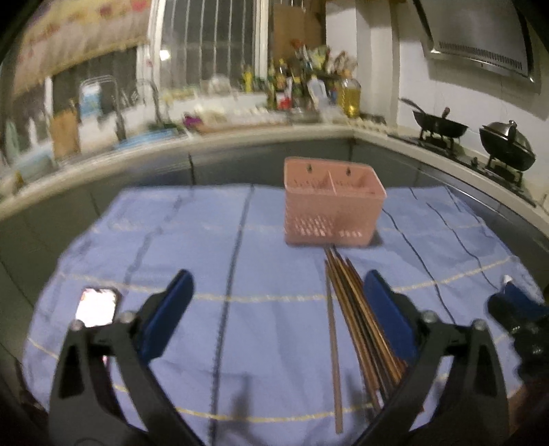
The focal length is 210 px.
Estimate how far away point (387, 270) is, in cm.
31.0
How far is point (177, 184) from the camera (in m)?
0.656
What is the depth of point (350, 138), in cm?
95.2
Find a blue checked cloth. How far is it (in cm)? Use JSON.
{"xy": [260, 260], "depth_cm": 32.4}
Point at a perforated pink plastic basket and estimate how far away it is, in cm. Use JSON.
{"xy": [333, 202], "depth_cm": 31.2}
